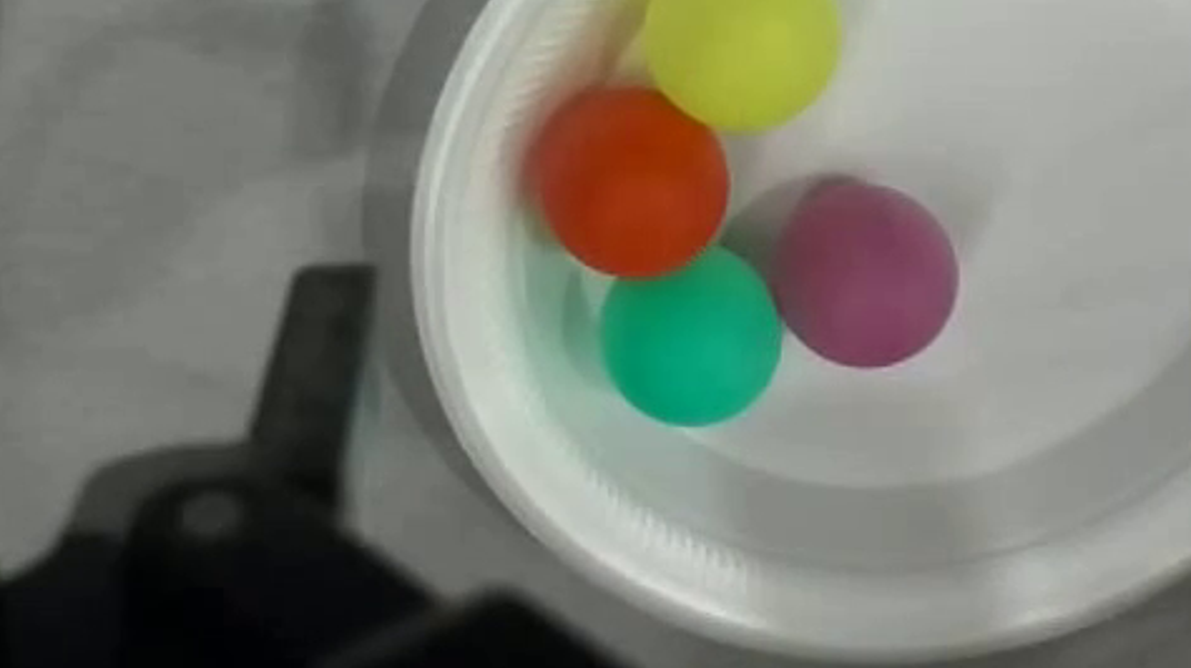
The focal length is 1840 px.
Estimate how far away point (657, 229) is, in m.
0.375
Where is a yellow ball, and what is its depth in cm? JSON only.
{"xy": [745, 18], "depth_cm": 37.2}
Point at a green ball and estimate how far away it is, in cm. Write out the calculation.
Location: (689, 332)
Edges: (611, 373), (774, 313)
Size in pixels = sqrt((774 - 611)**2 + (373 - 313)**2) = 174 px
Physical size ~ 3.7 cm
Distance = focal length * physical size / size in pixels = 1840 * 3.7 / 174 = 39.1 cm
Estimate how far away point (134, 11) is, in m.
0.388
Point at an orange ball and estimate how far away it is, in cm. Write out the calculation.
Location: (621, 156)
Edges: (546, 124), (709, 242)
Size in pixels = sqrt((709 - 546)**2 + (242 - 124)**2) = 201 px
Physical size ~ 4.1 cm
Distance = focal length * physical size / size in pixels = 1840 * 4.1 / 201 = 37.5 cm
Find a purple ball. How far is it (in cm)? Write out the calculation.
Location: (868, 277)
Edges: (780, 234), (948, 318)
Size in pixels = sqrt((948 - 780)**2 + (318 - 234)**2) = 188 px
Physical size ~ 3.9 cm
Distance = focal length * physical size / size in pixels = 1840 * 3.9 / 188 = 38.2 cm
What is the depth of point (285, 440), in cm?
12.6
